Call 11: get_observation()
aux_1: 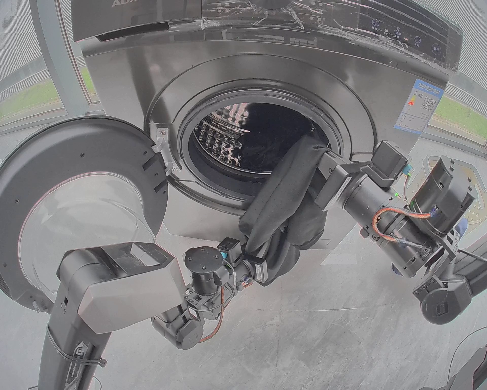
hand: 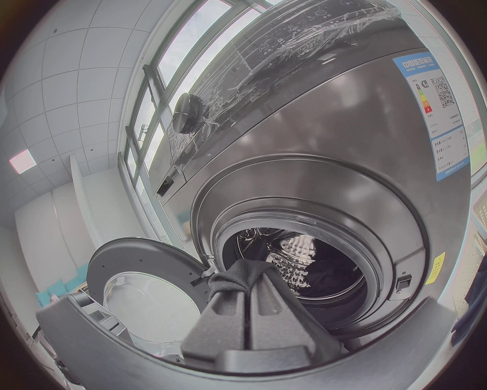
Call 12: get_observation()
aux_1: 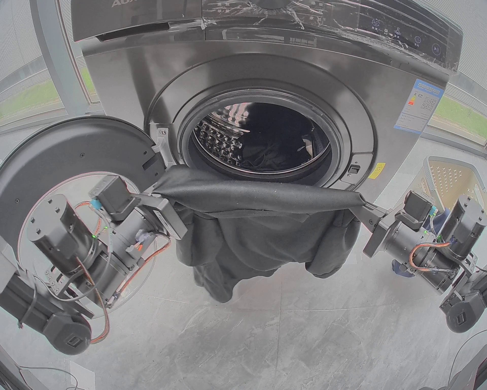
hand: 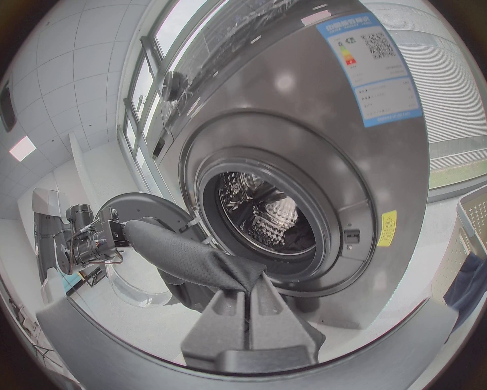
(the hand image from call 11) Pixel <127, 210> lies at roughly 2.79 meters from the camera.
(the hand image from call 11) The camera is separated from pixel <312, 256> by 0.47 meters.
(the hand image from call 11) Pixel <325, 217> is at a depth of 0.13 meters.
